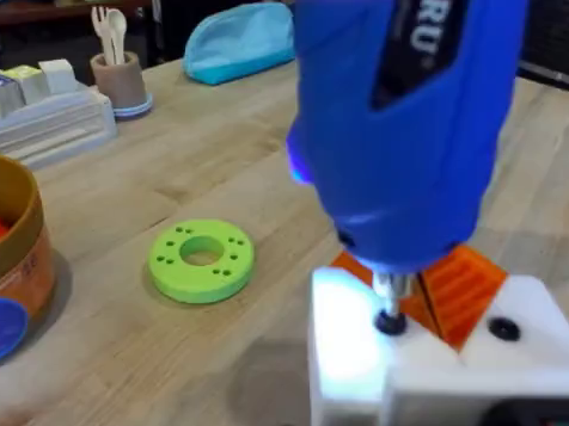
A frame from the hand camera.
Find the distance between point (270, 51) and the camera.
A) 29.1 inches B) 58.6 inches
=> A) 29.1 inches
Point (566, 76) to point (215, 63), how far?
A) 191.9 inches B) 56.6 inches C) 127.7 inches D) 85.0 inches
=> B) 56.6 inches
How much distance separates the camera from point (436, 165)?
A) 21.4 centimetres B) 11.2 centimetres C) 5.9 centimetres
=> B) 11.2 centimetres
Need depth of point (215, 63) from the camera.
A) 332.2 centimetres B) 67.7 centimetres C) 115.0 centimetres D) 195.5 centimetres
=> B) 67.7 centimetres
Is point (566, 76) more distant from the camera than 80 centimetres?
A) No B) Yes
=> B) Yes
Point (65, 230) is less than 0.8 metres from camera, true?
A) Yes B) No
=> A) Yes
